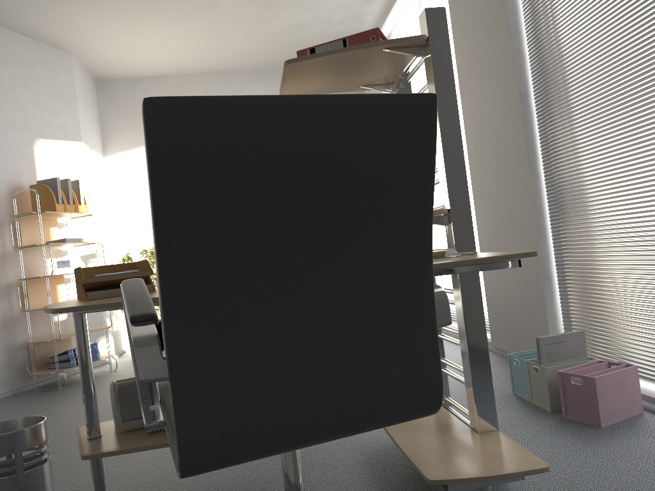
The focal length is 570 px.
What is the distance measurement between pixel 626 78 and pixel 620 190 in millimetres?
466

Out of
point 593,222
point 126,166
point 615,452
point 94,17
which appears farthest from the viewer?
point 126,166

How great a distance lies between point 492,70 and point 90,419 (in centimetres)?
280

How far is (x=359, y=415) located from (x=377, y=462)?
3.98 feet

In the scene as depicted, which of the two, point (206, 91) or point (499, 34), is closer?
point (499, 34)

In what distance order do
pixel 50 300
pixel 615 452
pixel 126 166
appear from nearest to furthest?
pixel 615 452
pixel 50 300
pixel 126 166

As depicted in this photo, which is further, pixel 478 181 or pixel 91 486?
pixel 478 181

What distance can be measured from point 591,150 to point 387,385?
206cm

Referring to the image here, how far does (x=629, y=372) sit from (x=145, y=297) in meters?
1.99

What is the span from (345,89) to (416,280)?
151cm

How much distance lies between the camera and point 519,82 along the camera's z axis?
3.07 meters

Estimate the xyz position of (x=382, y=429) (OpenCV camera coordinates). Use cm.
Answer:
(24, 80, 247)

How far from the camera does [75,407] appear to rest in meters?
3.65

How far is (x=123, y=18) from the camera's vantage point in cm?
484

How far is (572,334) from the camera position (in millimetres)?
2482

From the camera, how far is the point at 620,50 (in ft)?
7.65

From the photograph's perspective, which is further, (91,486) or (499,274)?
(499,274)

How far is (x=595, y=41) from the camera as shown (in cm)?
250

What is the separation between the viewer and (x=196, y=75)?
640 centimetres

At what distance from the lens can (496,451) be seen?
1707 millimetres

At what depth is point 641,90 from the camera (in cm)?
224

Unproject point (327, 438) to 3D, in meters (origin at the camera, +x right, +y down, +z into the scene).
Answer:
(0.00, 0.34, 0.99)

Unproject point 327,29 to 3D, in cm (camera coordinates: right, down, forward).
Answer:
(0, -214, 563)
